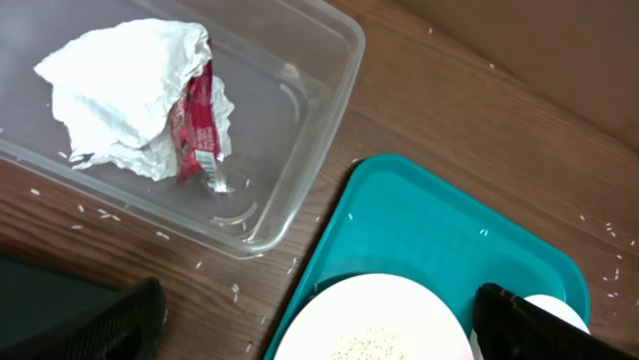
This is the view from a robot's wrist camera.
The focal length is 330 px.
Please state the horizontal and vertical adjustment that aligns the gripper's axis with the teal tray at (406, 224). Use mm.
88 mm right / 112 mm down
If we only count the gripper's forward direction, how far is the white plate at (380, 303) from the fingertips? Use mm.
141 mm
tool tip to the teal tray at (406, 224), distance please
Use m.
0.250 m
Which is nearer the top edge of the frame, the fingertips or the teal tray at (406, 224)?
the teal tray at (406, 224)
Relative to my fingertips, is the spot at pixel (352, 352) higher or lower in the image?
lower
